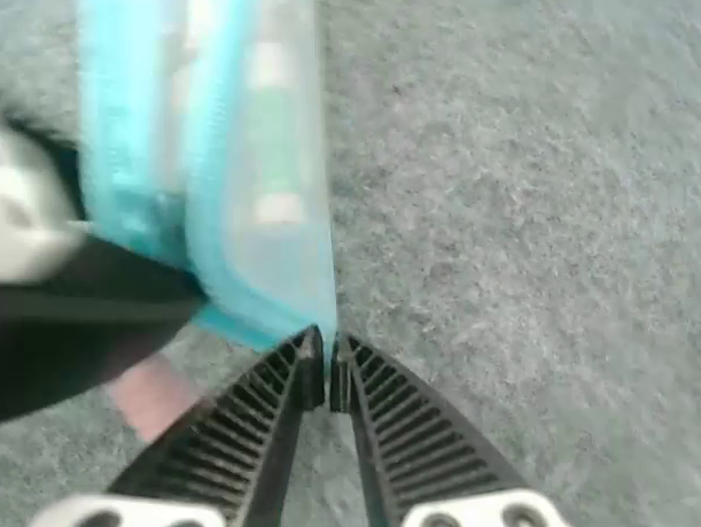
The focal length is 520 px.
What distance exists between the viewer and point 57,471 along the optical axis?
186mm

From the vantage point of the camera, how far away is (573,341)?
0.234 m

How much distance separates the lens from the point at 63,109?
9.13 inches

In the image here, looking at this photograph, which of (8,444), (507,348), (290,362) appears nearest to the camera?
(290,362)

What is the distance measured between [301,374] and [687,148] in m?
0.277

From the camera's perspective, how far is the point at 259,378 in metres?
0.111

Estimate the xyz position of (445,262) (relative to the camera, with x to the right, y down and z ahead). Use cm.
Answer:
(4.4, -0.1, 23.8)

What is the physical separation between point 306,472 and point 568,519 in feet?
0.352

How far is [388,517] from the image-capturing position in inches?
3.06

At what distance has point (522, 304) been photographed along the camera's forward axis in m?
0.237

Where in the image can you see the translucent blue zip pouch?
[264, 157]

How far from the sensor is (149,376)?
199mm

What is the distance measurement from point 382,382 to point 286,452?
0.025 metres

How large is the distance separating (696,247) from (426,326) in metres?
0.156

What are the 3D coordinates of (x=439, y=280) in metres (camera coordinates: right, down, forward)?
(0.041, 0.008, 0.234)

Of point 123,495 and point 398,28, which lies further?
point 398,28

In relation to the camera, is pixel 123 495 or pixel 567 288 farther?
pixel 567 288

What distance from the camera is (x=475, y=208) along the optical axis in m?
0.250
